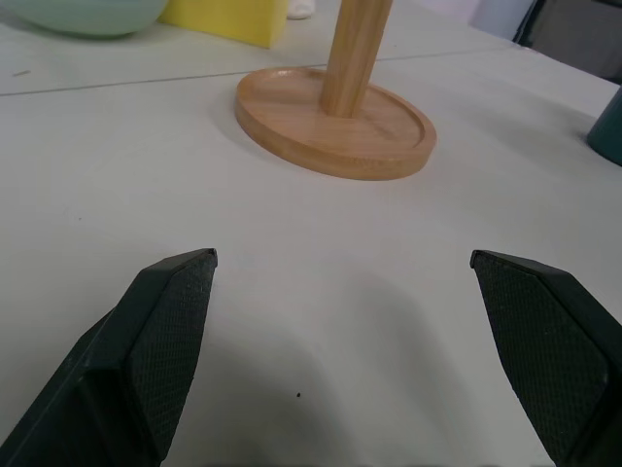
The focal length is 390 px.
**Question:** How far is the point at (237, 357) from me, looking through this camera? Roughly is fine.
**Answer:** 12 centimeters

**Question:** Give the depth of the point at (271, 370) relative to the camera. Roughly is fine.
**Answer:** 12 centimeters

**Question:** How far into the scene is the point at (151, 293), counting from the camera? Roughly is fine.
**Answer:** 7 centimeters

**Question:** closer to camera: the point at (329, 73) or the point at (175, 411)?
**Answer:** The point at (175, 411)

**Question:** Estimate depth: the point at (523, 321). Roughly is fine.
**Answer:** 8 centimeters

